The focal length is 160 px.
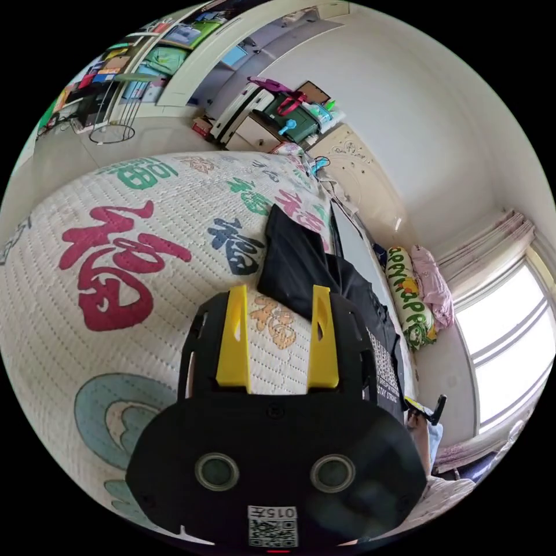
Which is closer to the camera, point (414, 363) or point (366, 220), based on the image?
point (414, 363)

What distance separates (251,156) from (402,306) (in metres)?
1.818

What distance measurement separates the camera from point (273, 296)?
0.849 ft

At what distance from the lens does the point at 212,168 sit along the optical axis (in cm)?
32.6

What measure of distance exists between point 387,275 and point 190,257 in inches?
87.86

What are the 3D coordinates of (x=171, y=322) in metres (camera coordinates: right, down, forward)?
(-0.114, 0.041, 0.145)

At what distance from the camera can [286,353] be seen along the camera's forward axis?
23.3cm

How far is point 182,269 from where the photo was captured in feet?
0.587

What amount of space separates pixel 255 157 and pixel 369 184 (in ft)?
6.543

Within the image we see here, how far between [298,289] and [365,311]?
1.143 feet

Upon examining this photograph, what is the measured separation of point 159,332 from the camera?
0.131 meters

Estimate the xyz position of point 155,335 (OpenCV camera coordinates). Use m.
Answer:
(-0.123, 0.051, 0.127)

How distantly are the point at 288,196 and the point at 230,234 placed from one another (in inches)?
16.53

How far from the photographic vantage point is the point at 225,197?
0.994 ft

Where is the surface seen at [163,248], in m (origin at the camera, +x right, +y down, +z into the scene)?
(-0.146, -0.043, 0.169)

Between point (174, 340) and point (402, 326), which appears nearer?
point (174, 340)

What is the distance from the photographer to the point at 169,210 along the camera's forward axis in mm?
194

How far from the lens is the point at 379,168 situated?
1661mm

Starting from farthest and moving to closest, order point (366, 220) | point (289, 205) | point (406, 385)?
point (366, 220) > point (406, 385) > point (289, 205)

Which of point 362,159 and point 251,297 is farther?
point 362,159

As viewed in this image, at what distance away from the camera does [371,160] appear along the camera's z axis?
1627mm

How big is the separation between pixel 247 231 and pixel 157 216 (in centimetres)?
16.3

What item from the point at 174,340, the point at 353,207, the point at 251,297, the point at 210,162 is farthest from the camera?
the point at 353,207
